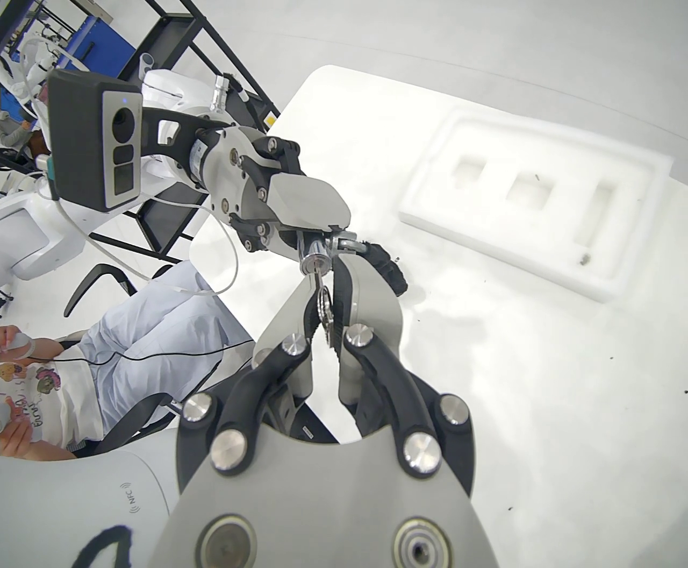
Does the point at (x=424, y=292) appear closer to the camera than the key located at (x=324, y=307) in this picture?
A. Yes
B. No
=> B. No
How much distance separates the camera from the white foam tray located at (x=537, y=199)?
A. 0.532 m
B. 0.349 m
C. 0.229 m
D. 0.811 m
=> B. 0.349 m
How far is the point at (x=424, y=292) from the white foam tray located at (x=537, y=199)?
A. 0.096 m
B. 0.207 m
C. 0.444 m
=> B. 0.207 m
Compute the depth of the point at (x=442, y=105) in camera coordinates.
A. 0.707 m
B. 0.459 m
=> B. 0.459 m
